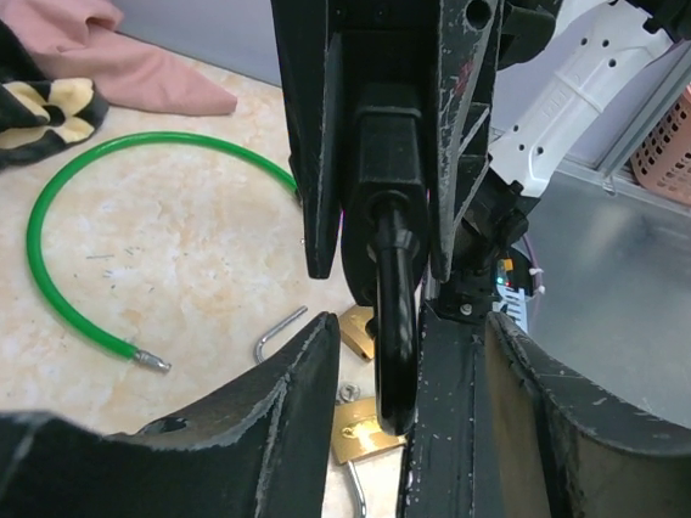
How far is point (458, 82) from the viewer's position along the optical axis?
152mm

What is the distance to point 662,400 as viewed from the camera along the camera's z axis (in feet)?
1.923

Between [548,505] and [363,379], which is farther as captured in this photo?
[363,379]

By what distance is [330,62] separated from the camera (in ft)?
0.546

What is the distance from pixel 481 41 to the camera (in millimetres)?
153

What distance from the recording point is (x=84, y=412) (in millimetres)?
457

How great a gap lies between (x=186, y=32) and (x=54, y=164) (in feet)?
1.119

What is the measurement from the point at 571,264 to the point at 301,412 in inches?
26.40

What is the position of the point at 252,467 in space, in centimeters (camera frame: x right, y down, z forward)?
(-1.4, 3.2, 8.3)

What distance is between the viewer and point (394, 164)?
0.141 m

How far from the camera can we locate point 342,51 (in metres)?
0.183

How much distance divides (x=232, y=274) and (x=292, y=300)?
0.069m

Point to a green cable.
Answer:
(35, 238)

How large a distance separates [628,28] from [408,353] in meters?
0.448

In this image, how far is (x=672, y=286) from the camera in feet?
2.357

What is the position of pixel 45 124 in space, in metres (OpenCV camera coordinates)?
(-0.327, -0.148, 0.619)

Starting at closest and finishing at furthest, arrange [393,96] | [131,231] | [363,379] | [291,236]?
1. [393,96]
2. [363,379]
3. [131,231]
4. [291,236]

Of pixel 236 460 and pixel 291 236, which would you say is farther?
pixel 291 236
